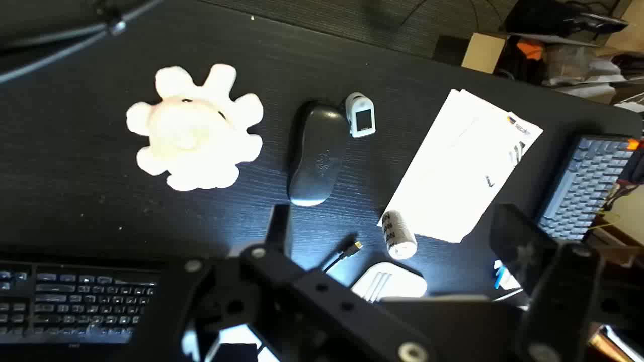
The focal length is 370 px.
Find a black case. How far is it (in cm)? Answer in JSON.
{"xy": [317, 155], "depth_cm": 54.9}
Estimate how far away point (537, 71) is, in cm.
132.8
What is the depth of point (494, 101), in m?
0.64
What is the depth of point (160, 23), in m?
0.45
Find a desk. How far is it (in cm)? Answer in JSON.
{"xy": [101, 211], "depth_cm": 54.3}
